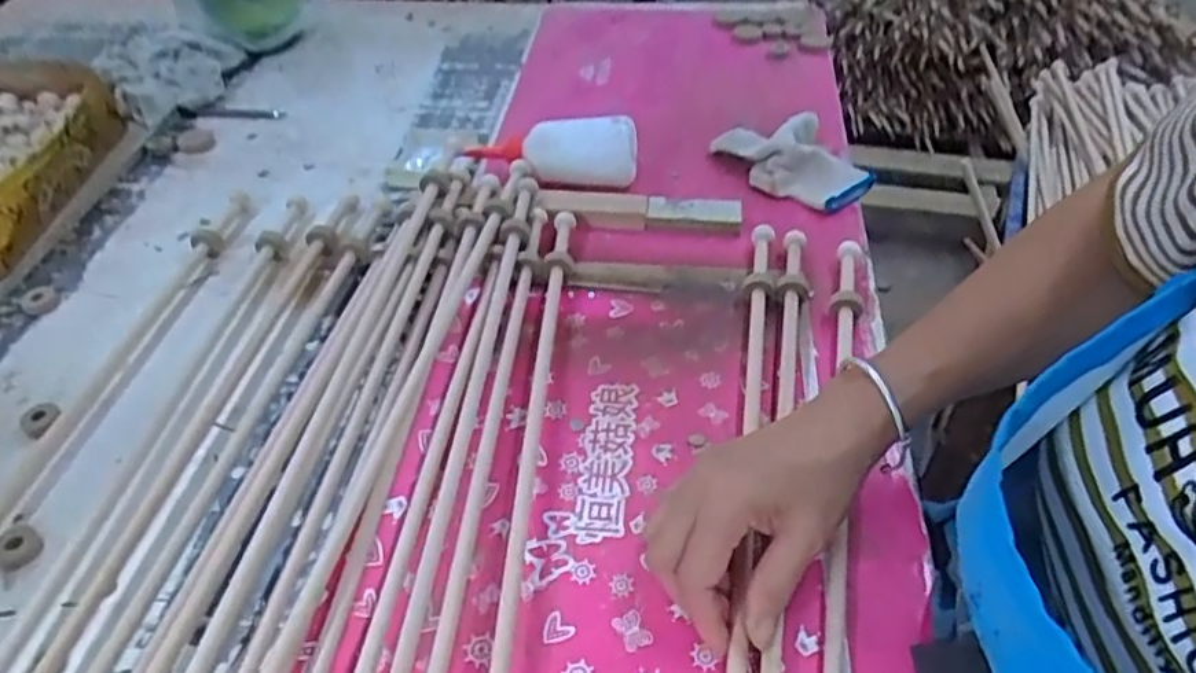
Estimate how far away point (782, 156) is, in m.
0.708
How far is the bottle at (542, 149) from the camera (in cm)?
75.0
